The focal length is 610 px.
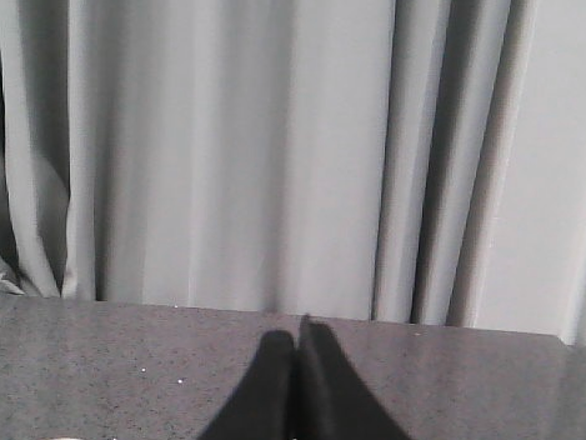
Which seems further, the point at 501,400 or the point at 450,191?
the point at 450,191

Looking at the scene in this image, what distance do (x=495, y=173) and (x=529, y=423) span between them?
286 mm

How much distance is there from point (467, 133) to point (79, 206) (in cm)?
46.6

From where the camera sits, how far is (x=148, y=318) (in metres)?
0.73

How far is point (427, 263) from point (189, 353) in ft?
1.05

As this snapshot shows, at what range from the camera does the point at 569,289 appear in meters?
0.77

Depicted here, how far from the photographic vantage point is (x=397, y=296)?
2.553 feet

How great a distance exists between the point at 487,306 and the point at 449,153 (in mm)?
206

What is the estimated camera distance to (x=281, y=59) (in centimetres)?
71.1

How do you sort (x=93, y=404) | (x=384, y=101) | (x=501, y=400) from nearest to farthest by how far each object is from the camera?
(x=93, y=404) < (x=501, y=400) < (x=384, y=101)

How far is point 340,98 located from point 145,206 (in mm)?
276

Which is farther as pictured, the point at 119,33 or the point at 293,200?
the point at 293,200

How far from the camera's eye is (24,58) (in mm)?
663

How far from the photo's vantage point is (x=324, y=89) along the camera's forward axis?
2.313ft

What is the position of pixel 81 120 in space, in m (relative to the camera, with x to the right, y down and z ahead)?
(-0.237, -0.112, 0.692)

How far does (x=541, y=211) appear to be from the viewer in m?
0.74

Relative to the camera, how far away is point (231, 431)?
80mm

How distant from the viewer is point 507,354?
2.399 ft

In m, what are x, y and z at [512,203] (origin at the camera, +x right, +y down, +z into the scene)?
(0.265, -0.020, 0.734)

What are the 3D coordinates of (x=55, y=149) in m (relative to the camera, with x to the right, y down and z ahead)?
(-0.276, -0.082, 0.716)

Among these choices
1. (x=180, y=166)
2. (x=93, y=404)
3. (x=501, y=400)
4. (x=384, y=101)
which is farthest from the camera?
(x=180, y=166)

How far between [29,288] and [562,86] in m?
0.68
